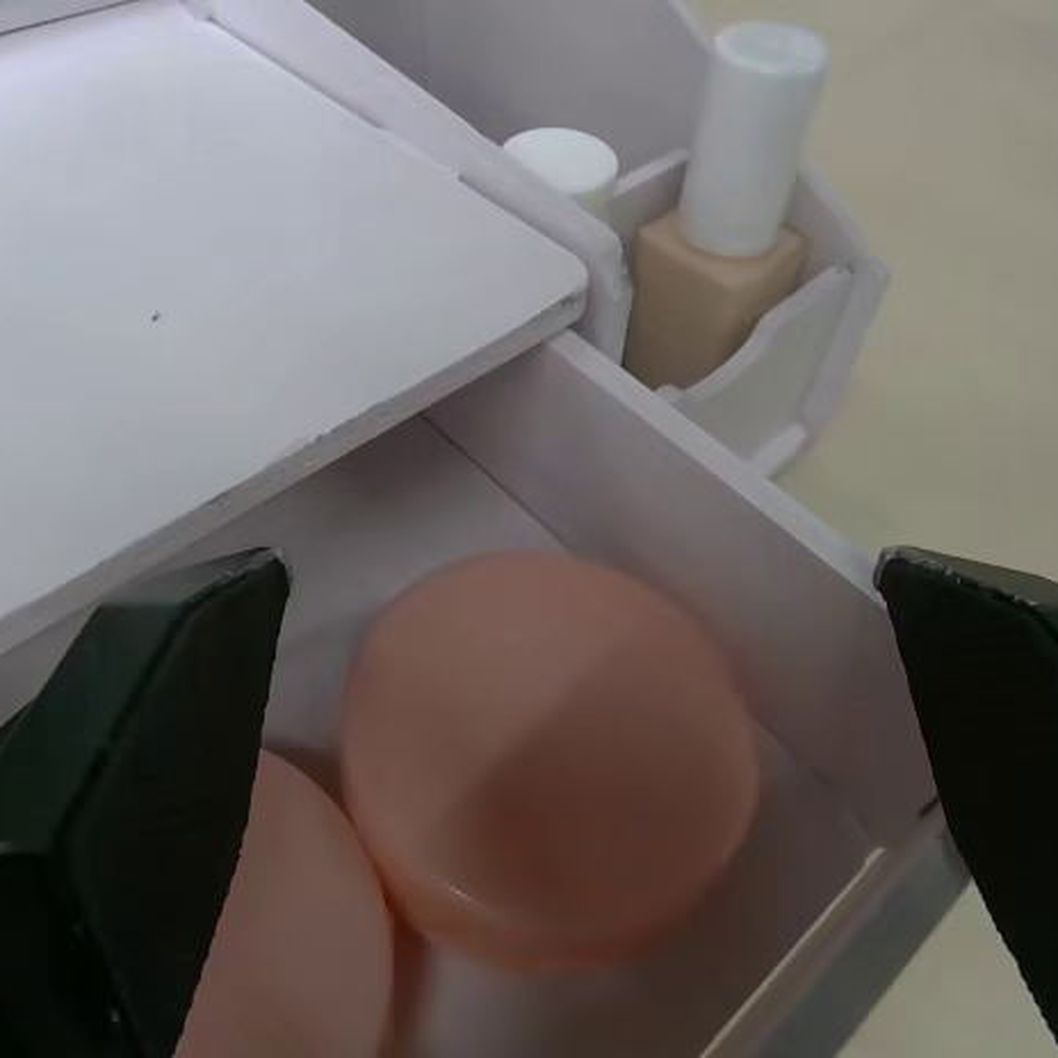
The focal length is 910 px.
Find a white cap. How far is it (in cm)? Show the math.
Position in the image: (769, 67)
Edge pixels: (698, 128), (799, 149)
Size in the image = √((799 − 698)² + (149 − 128)²) = 103 px
Actual size ≈ 2.4 cm
Distance = focal length × actual size / size in the image = 910 × 2.4 / 103 = 21.2 cm
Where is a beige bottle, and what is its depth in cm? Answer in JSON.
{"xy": [719, 261], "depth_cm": 21.9}
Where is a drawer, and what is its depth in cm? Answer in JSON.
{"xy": [552, 452], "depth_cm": 15.1}
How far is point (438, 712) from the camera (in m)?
0.113
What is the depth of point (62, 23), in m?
0.184
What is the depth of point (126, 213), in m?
0.149
